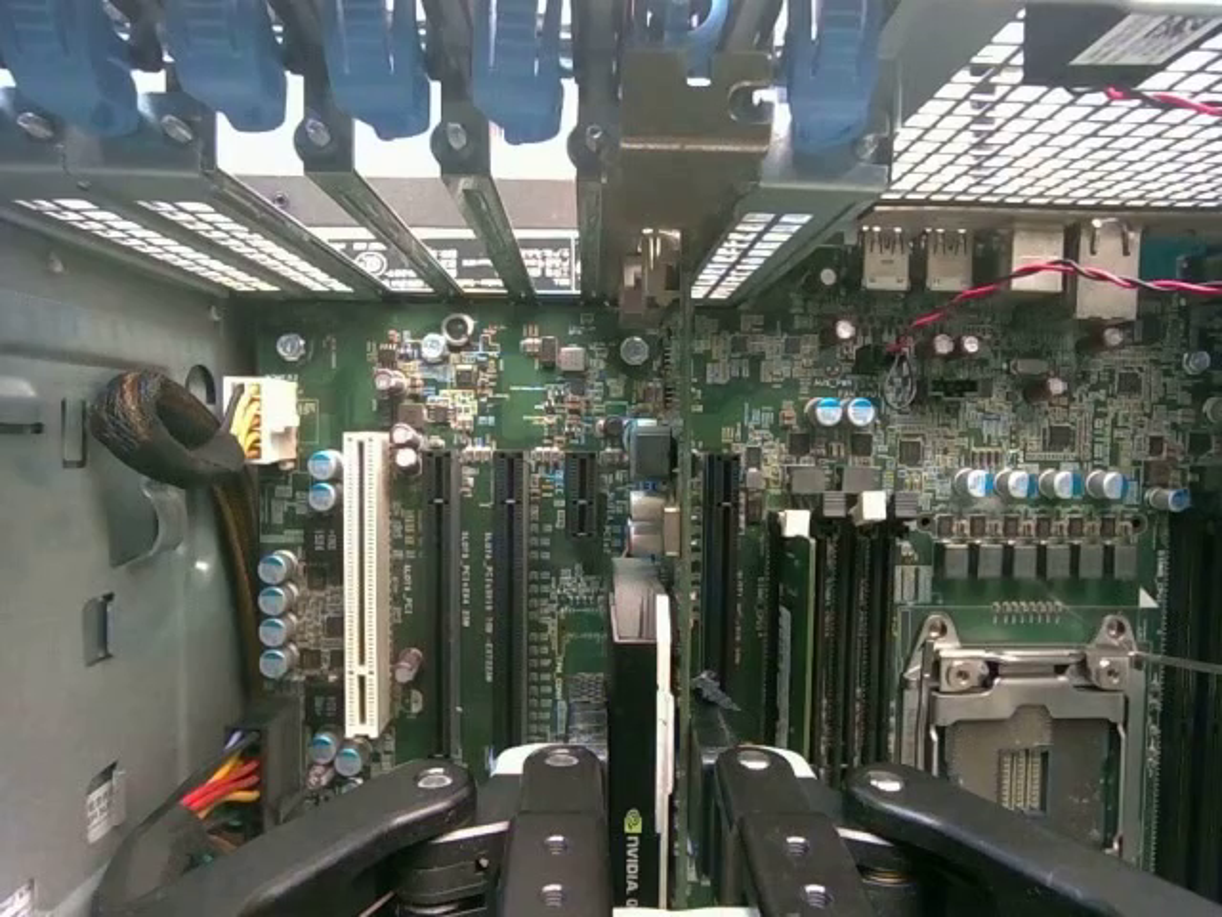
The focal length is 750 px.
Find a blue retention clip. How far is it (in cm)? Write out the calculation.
Location: (518, 58)
Edge pixels: (474, 72), (562, 72)
Span in pixels = 562 − 474 = 88 px
Real span ≈ 1.2 cm
Depth = focal length × real span / span in pixels = 750 × 1.2 / 88 = 10.2 cm
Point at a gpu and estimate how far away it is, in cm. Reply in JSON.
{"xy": [634, 726], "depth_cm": 12.4}
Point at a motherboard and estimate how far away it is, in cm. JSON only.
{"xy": [556, 409], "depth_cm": 22.2}
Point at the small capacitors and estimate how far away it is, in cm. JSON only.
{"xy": [275, 629], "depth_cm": 21.4}
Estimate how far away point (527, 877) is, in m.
0.08
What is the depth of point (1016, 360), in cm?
22.3
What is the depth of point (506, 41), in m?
0.09
